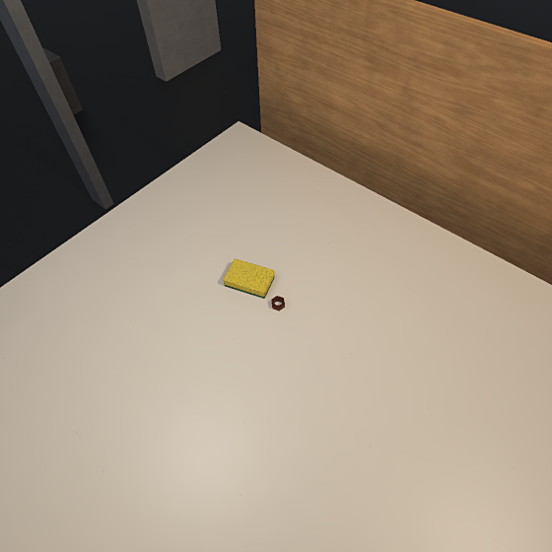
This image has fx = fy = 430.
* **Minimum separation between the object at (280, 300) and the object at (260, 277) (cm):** 1.8 centimeters
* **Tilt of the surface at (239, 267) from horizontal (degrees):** 0°
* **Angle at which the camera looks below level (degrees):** 55°
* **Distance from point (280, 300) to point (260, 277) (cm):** 6.3 centimeters
